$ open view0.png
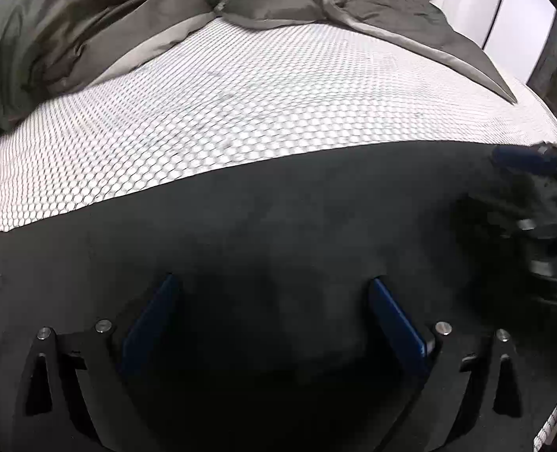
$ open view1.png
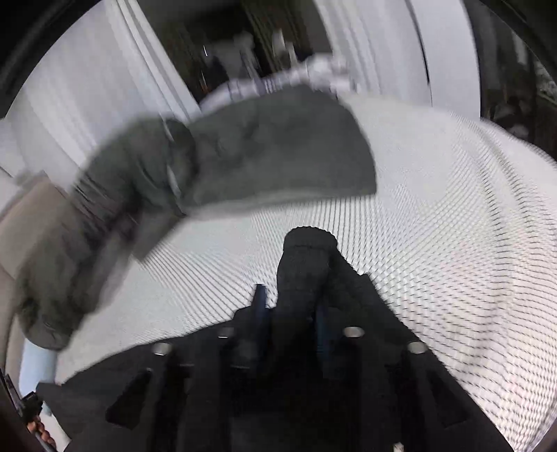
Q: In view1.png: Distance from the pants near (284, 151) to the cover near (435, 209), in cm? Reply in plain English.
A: Roughly 35.7 centimetres.
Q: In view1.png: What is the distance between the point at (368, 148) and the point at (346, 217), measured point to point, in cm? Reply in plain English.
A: Looks like 21.7 centimetres.
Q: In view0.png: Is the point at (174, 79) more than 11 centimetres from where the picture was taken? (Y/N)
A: Y
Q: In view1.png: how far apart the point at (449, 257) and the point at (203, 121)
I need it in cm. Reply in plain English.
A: Just about 84.0 centimetres.
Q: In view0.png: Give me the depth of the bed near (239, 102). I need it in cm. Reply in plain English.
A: About 21.2 centimetres.
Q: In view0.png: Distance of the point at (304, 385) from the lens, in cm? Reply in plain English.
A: Close to 9.5 centimetres.
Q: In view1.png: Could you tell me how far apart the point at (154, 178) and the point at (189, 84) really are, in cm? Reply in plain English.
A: Approximately 276.0 centimetres.
